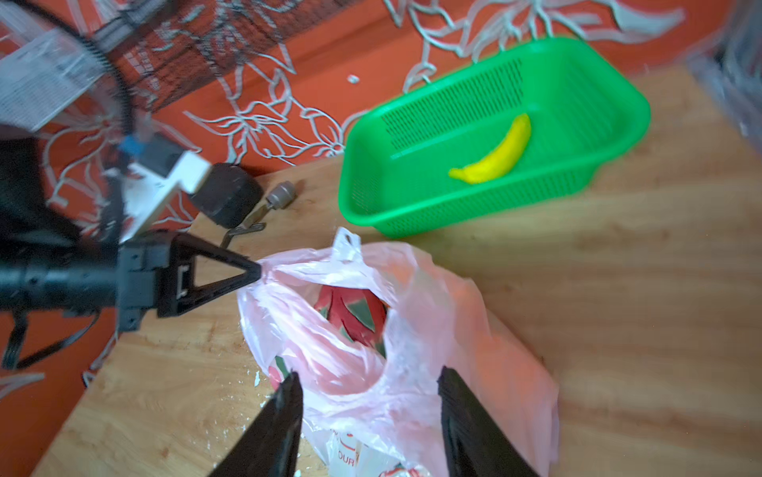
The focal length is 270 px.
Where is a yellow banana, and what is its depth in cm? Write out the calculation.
Location: (501, 159)
Opposite edges: (465, 181), (531, 129)
Span in pixels = sqrt((531 - 465)^2 + (181 - 129)^2) = 84 px
Actual span: about 12.5 cm
Distance from the camera = focal length * actual span / span in pixels = 270 * 12.5 / 84 = 40.2 cm
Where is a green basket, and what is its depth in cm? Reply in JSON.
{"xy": [432, 131], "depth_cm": 51.6}
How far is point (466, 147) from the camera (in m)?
0.481
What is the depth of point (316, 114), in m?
0.632
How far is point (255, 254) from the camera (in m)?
0.589
